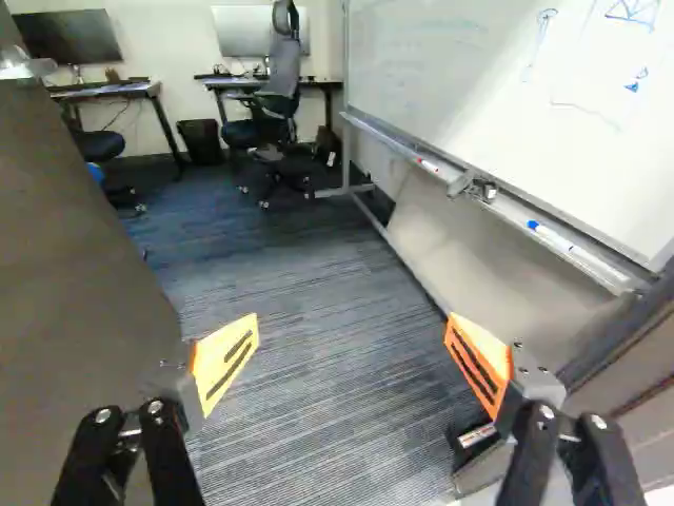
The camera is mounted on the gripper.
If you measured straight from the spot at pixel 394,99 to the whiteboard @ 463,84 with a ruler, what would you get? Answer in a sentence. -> The distance of the spot at pixel 394,99 from the whiteboard @ 463,84 is about 461 millimeters.
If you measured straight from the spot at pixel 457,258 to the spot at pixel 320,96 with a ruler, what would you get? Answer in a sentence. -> The distance of the spot at pixel 457,258 from the spot at pixel 320,96 is about 2636 millimeters.
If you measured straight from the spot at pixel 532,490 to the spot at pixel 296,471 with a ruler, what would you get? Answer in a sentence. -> The distance of the spot at pixel 532,490 from the spot at pixel 296,471 is about 949 millimeters.
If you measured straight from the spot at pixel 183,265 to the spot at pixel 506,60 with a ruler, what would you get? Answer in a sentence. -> The distance of the spot at pixel 183,265 from the spot at pixel 506,60 is about 1728 millimeters.
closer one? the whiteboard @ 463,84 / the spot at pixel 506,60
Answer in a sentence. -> When the whiteboard @ 463,84 and the spot at pixel 506,60 are compared by distance to the camera, the closer is the spot at pixel 506,60.
